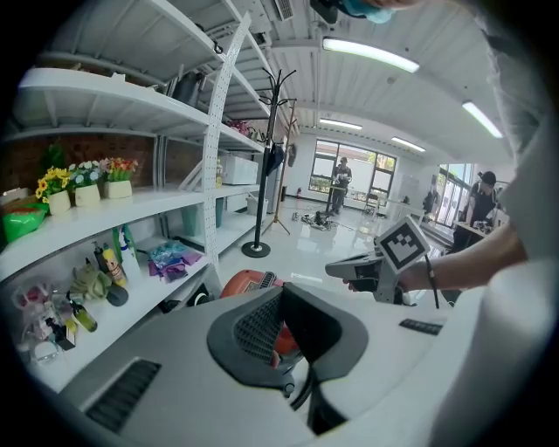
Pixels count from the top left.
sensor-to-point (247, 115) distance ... 4.2 ft.
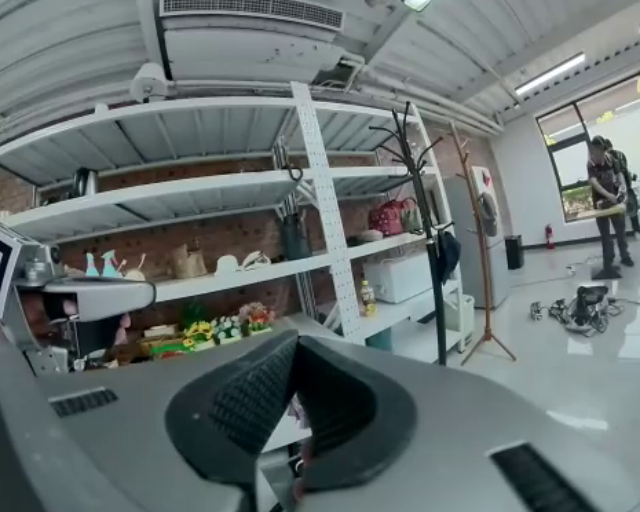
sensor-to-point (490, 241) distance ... 5.9 ft.
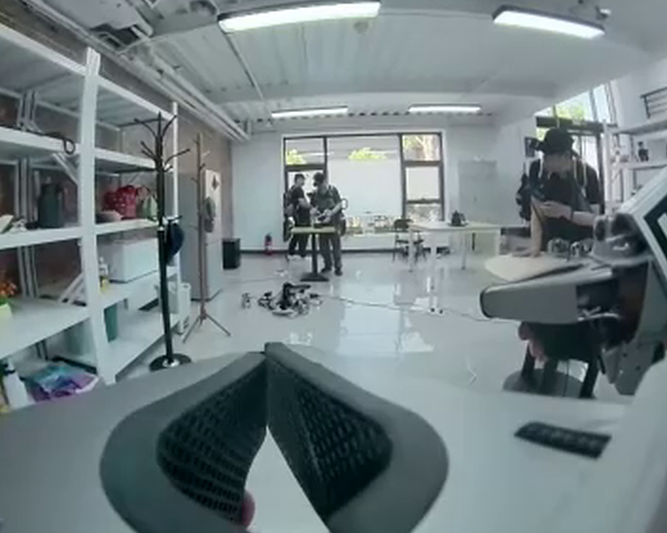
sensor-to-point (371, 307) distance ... 10.2 ft.
